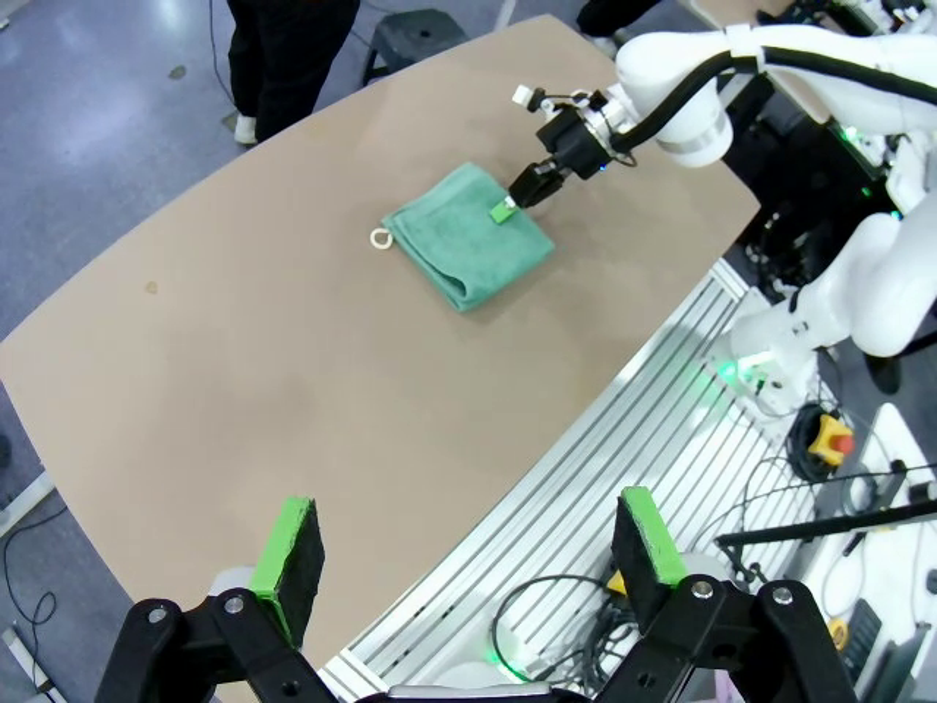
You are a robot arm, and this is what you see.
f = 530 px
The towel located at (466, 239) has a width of 17.5 centimetres.
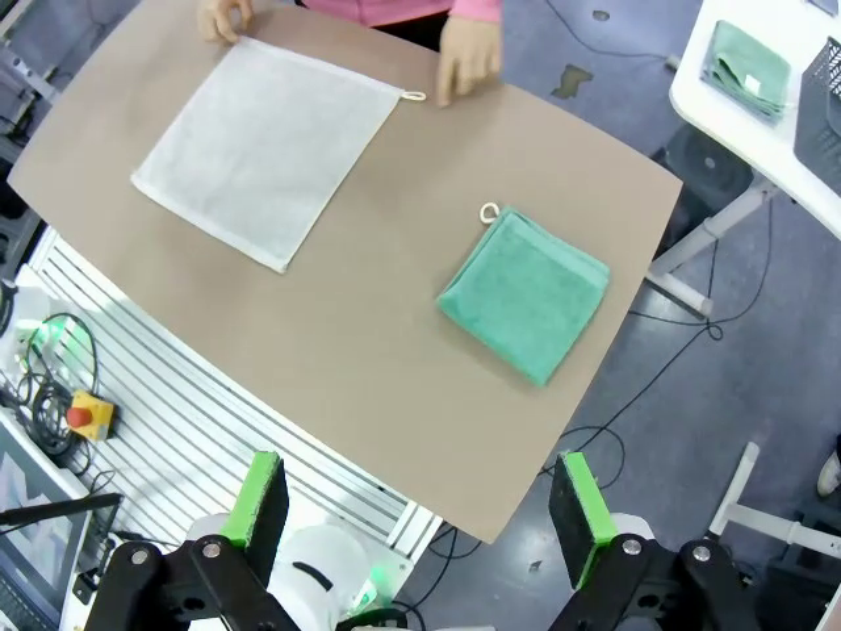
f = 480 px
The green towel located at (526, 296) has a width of 17.3 centimetres.
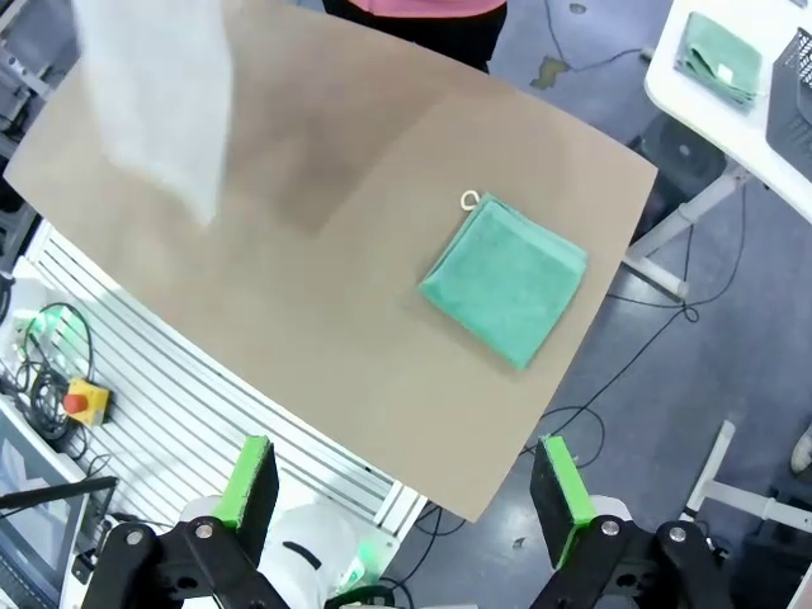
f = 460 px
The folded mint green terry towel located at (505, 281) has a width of 17.4 centimetres.
